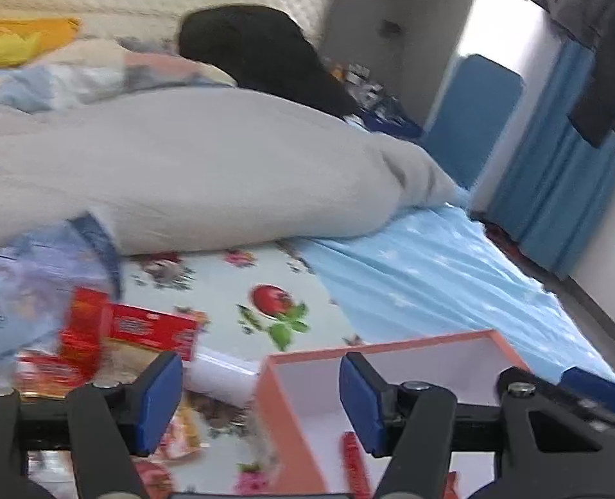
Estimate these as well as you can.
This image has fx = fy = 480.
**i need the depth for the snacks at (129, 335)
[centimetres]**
50

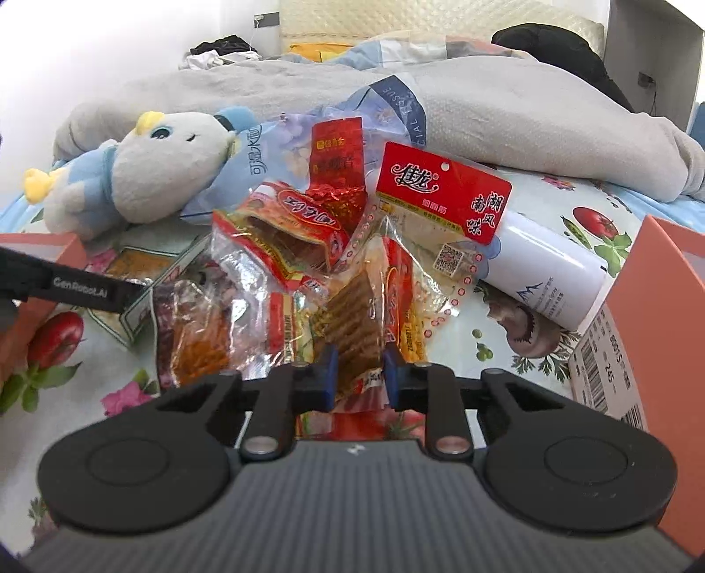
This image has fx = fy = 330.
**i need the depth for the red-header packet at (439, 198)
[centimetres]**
23

